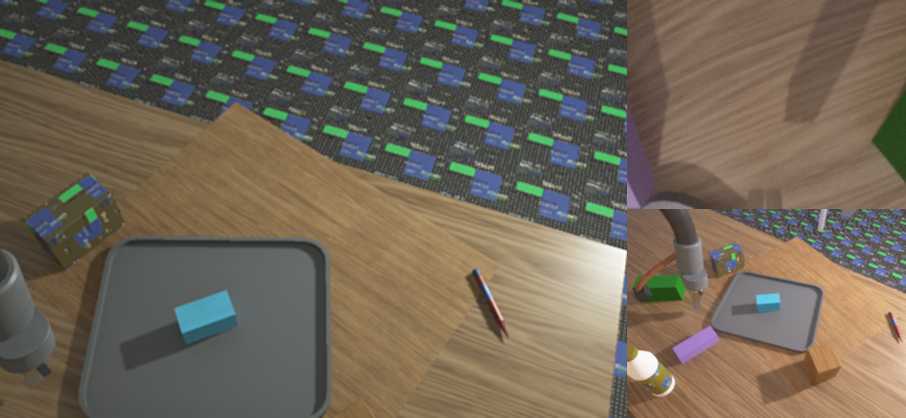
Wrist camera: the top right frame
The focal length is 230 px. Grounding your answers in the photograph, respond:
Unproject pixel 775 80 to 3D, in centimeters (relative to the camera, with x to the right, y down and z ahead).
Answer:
(0.6, -1.5, 14.0)

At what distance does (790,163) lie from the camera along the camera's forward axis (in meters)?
0.157

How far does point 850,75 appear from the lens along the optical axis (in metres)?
0.139

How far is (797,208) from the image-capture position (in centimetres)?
17.0

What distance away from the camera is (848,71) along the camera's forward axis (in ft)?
0.453

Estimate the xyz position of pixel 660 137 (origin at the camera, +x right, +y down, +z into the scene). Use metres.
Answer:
(-0.074, 0.023, 0.151)

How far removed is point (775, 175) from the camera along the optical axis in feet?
0.526

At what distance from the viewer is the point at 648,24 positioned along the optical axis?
0.421ft

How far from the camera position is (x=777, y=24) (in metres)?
0.130

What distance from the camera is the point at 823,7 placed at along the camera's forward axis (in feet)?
0.416

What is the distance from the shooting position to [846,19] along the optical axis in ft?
0.422

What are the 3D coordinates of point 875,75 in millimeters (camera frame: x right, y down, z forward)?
(70, -20, 139)
